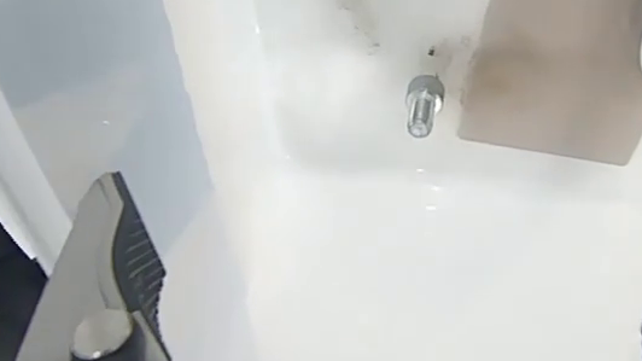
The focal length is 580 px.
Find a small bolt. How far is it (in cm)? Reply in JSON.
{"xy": [422, 100], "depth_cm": 18.6}
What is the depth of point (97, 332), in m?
0.083
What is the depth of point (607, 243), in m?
0.234
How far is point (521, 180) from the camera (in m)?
0.215
